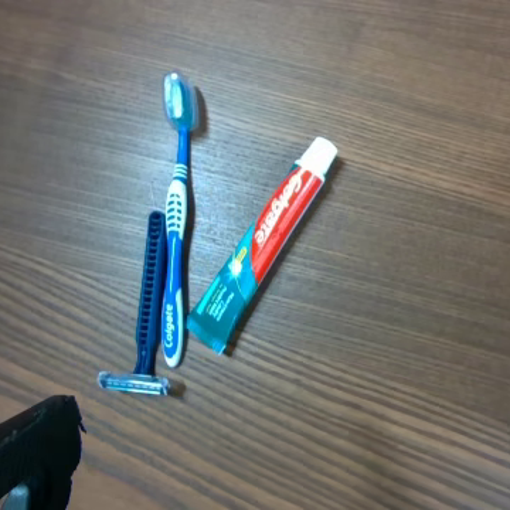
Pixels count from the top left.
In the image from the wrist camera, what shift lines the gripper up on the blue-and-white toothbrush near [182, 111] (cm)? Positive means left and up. (7.8, 2.6)
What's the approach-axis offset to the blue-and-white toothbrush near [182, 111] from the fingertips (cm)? 23.6
